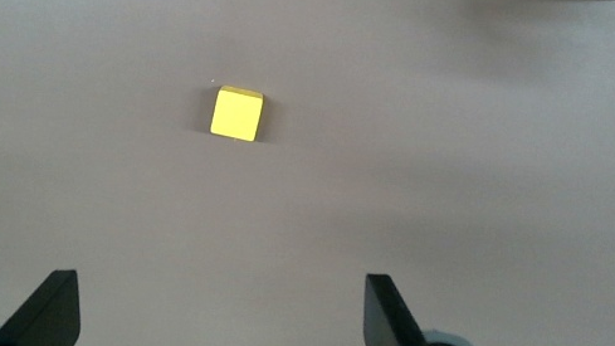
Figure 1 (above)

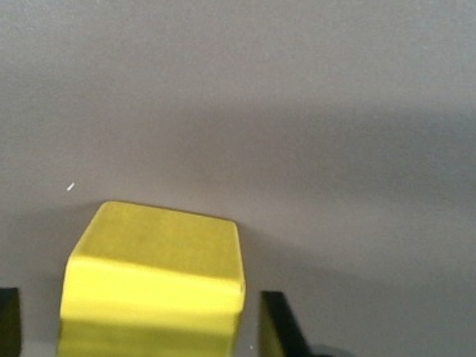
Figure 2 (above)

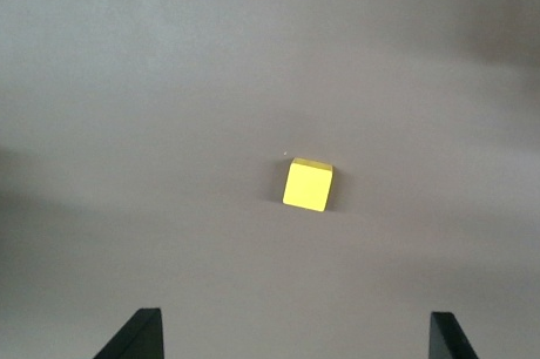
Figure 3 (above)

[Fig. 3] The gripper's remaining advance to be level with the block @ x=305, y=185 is thirty-six centimetres.
